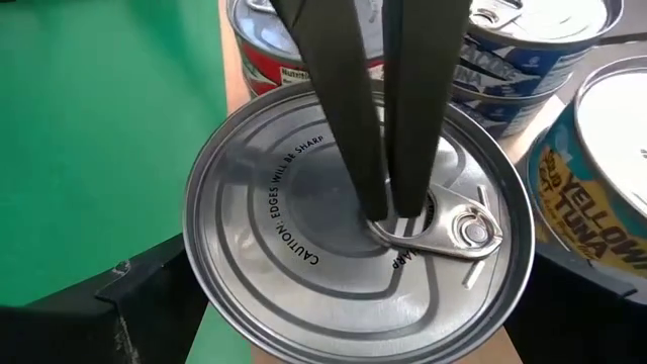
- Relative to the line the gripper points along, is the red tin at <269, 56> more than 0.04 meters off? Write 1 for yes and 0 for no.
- 1
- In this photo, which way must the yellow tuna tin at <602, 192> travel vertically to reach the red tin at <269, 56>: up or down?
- Up
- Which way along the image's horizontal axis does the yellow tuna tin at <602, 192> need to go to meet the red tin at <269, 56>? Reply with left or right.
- Left
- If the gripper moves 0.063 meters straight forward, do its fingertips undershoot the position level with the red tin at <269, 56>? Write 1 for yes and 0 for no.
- 0
